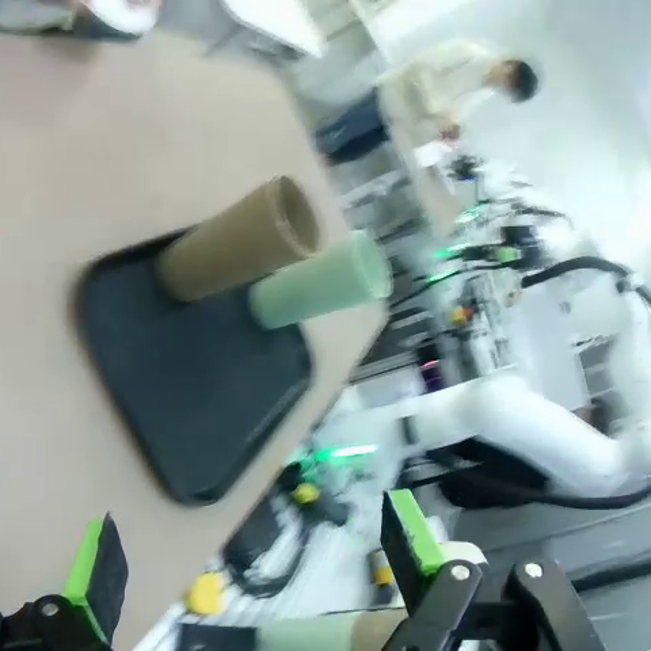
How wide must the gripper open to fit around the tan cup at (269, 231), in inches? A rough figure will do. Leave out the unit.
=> 3
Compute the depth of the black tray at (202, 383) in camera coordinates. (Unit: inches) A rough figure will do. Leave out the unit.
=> 21
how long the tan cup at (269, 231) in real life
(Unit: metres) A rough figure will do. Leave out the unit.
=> 0.18
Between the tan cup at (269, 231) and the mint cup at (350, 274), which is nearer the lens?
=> tan cup
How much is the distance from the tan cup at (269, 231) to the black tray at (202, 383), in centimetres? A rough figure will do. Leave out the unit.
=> 18
